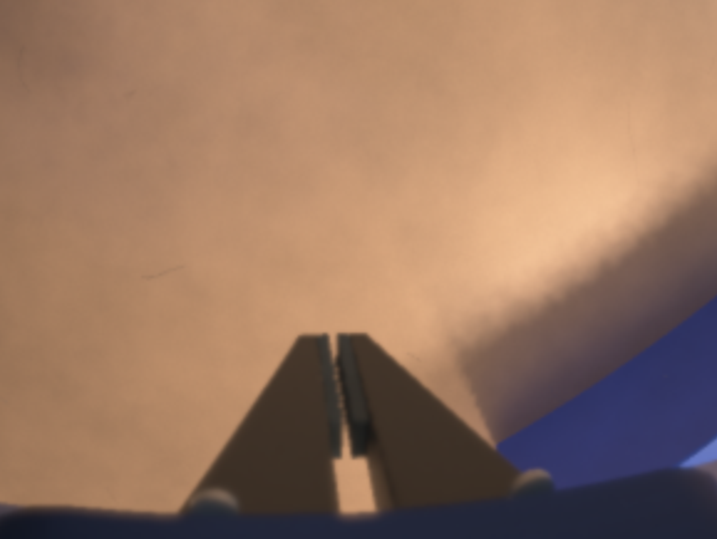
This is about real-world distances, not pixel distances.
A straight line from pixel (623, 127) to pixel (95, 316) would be 7.6 in long.
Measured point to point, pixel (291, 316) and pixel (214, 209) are 1.7 in apart.
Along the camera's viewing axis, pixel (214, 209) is 7.1 in out.
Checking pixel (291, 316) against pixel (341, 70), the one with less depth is pixel (341, 70).
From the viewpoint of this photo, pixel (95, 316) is 7.5 in away.
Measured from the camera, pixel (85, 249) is 7.1 in away.
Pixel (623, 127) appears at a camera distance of 7.4 in.
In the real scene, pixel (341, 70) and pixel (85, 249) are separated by 4.0 in, point to point.
